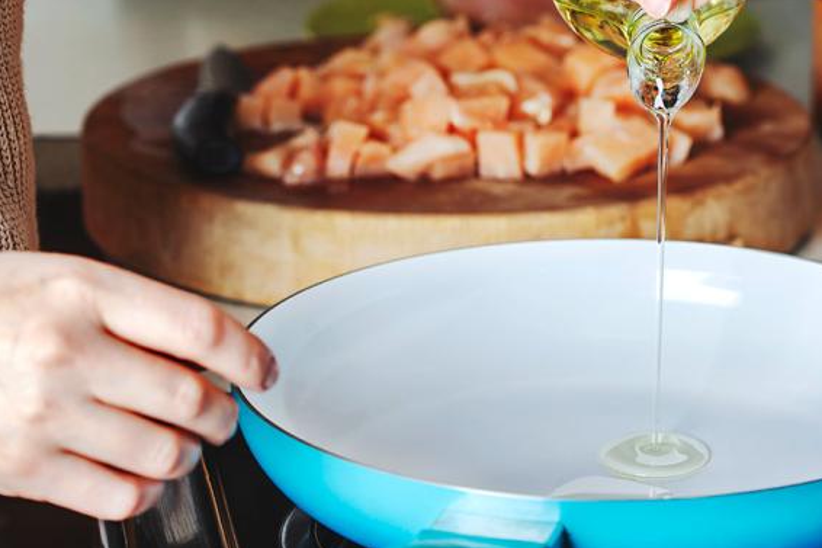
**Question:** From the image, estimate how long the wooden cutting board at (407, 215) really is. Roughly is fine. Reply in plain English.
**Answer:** Looks like 0.40 m.

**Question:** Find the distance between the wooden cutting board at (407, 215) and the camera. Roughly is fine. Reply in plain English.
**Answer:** Estimated at 1.22 m.

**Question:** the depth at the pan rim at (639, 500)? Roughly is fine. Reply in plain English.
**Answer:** Its depth is about 0.81 m.

